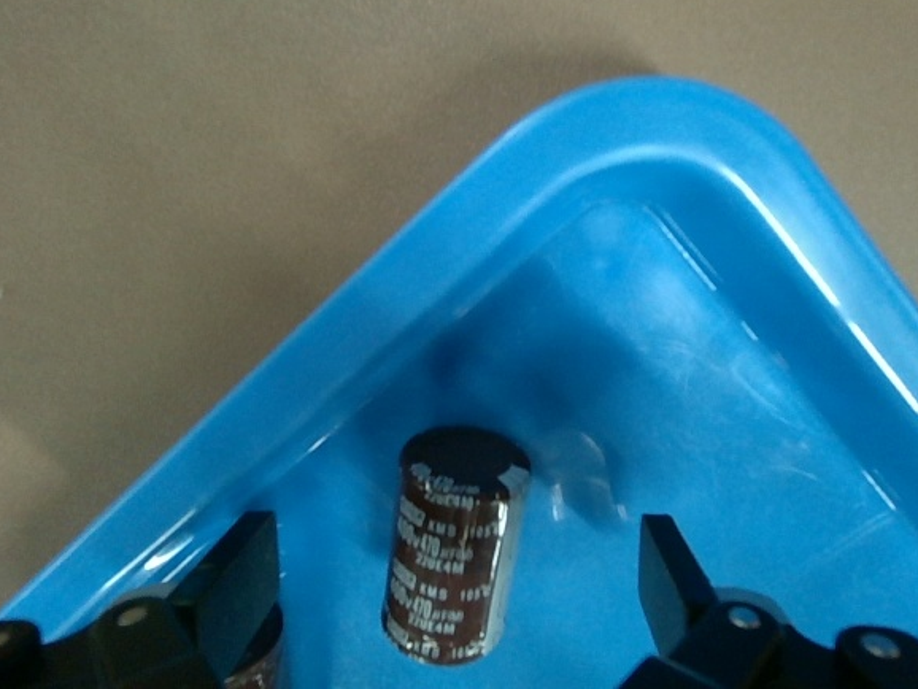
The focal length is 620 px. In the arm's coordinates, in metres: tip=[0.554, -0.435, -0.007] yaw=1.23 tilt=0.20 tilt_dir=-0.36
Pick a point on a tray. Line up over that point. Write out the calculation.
Tray: at (642, 292)
Going straight down, the gripper lands at: (458, 547)
Offset right in the image ≈ 0.045 m
Offset up in the image ≈ 0.070 m
Image right, in the arm's axes = (cos(yaw), sin(yaw)) = (cos(1.23), sin(1.23)) = (0.334, 0.942)
Image up, in the arm's axes = (-sin(yaw), cos(yaw)) = (-0.942, 0.334)
Move = offset right · image right + offset up · image up = 0.045 · (0.334, 0.942) + 0.070 · (-0.942, 0.334) = (-0.051, 0.066) m
New position = tip + move = (0.554, -0.435) + (-0.051, 0.066) = (0.503, -0.369) m
Distance to move = √((-0.051)² + 0.066²) = 0.083 m
Lined up before the move (within 0.02 m)? 0.083 ≥ 0.02, so no
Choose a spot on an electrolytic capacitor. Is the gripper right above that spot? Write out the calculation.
Electrolytic capacitor: at (466, 478)
Going straight down, the gripper lands at: (458, 547)
Offset right in the image ≈ 0.004 m
Offset up in the image ≈ 0.036 m
Image right, in the arm's axes = (cos(yaw), sin(yaw)) = (cos(1.23), sin(1.23)) = (0.334, 0.942)
Image up, in the arm's axes = (-sin(yaw), cos(yaw)) = (-0.942, 0.334)
Move = offset right · image right + offset up · image up = 0.004 · (0.334, 0.942) + 0.036 · (-0.942, 0.334) = (-0.033, 0.016) m
New position = tip + move = (0.554, -0.435) + (-0.033, 0.016) = (0.521, -0.419) m
Distance to move = √((-0.033)² + 0.016²) = 0.037 m
Lined up (within 0.02 m)? 0.037 ≥ 0.02, so no
